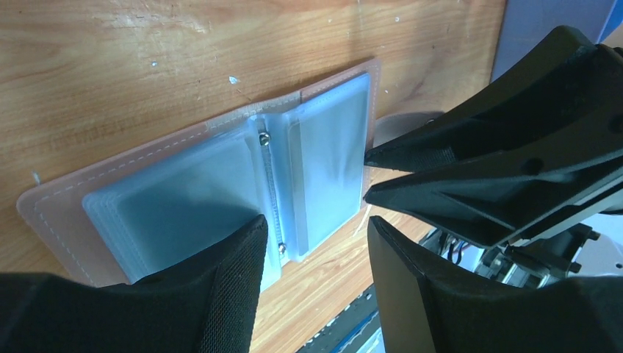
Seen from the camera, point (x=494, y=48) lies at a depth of 29.0 centimetres.
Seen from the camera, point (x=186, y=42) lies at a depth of 10.0 centimetres.
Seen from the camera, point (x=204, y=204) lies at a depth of 12.1 centimetres.
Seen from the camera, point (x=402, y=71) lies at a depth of 19.7 centimetres.
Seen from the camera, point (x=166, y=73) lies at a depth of 10.0 centimetres.
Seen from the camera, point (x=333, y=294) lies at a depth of 27.3 centimetres.
